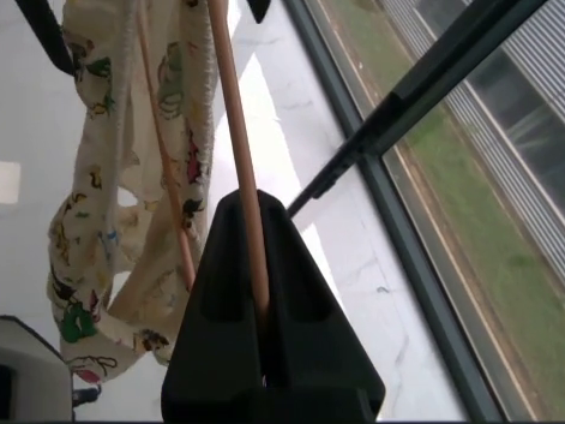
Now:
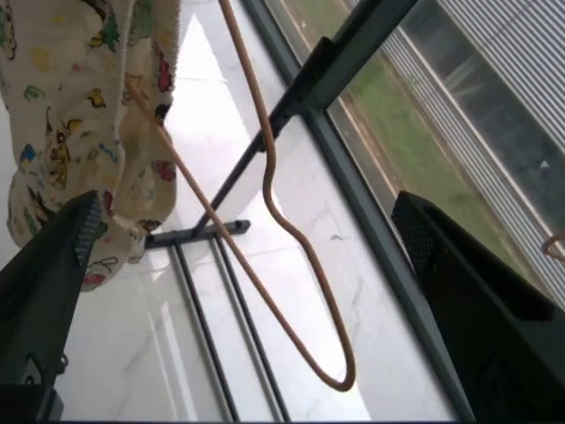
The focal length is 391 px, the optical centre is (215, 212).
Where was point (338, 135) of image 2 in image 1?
[389, 179]
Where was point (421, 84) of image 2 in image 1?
[481, 133]
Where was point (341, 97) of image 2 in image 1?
[397, 145]
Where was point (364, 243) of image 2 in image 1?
[410, 293]
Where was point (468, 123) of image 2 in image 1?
[532, 178]
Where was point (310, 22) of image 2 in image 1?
[366, 63]
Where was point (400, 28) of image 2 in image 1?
[464, 79]
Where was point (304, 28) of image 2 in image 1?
[360, 69]
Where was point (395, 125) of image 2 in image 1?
[450, 174]
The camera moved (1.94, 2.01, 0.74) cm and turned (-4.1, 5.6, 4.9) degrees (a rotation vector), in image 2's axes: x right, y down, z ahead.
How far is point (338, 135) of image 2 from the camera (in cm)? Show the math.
In image 1: (389, 179)
Lens distortion: small
With the camera's turn undone = (389, 179) rotated by (4.1, -5.6, -4.9) degrees = (342, 140)
Parallax in y = 140 − 135 = 5 px, too small to triangulate
Estimated depth ≈ 171.5 cm
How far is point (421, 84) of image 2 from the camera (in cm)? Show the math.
In image 1: (481, 133)
Lens distortion: small
With the camera's turn undone = (481, 133) rotated by (4.1, -5.6, -4.9) degrees = (424, 89)
Parallax in y = 89 − 84 = 5 px, too small to triangulate
Estimated depth ≈ 137.2 cm
